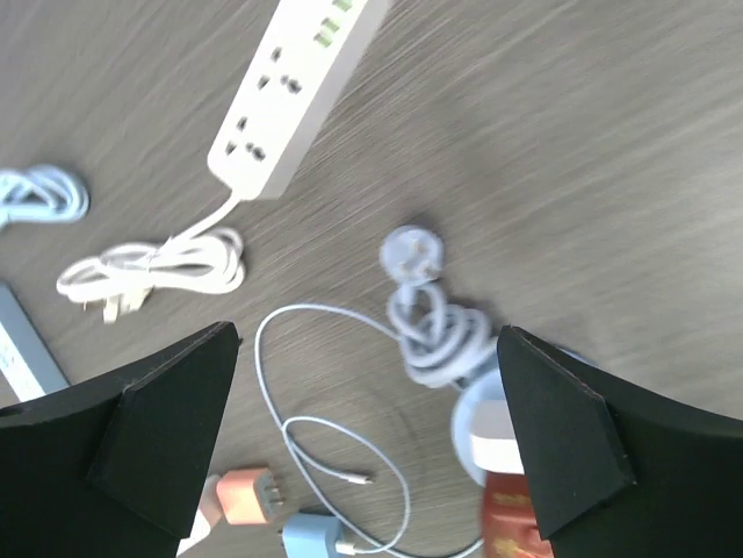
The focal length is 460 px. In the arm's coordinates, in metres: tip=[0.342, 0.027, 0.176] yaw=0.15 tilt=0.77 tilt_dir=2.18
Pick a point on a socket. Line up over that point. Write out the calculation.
Socket: at (314, 45)
Going straight down, the gripper lands at: (466, 263)
Offset right in the picture ≈ -0.089 m
Offset up in the picture ≈ 0.130 m
Picture right, in the arm's axes = (cos(yaw), sin(yaw)) = (cos(0.15), sin(0.15)) = (0.989, 0.149)
Picture up, in the arm's axes = (-sin(yaw), cos(yaw)) = (-0.149, 0.989)
Move = offset right × picture right + offset up × picture up = -0.089 × (0.989, 0.149) + 0.130 × (-0.149, 0.989) = (-0.107, 0.115) m
New position = tip + move = (0.342, 0.027) + (-0.107, 0.115) = (0.235, 0.142) m
Length of the move = √((-0.107)² + 0.115²) = 0.157 m
Lined up to begin with (within 0.02 m)? 0.157 ≥ 0.02, so no
